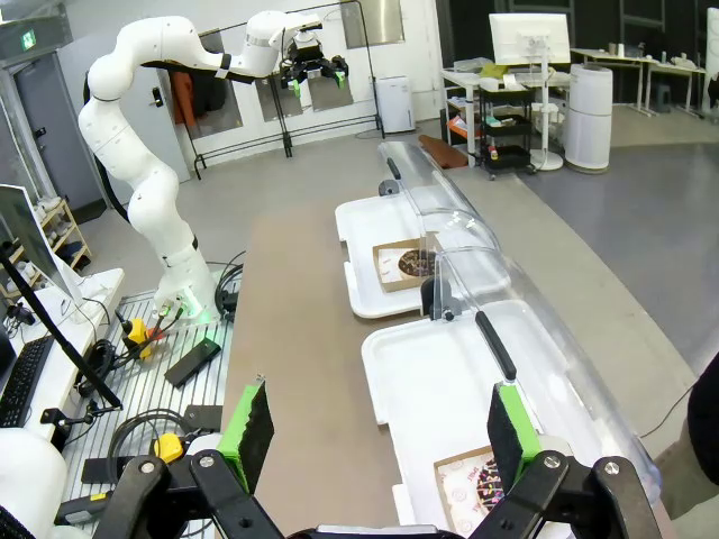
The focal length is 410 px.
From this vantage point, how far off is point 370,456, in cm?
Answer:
53.3 centimeters
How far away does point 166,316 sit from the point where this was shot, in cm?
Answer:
101.2 centimeters
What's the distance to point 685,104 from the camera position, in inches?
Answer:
159.4 inches
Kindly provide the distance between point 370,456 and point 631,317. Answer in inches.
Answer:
71.5 inches
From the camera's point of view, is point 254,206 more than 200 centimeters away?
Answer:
Yes
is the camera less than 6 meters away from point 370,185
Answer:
Yes
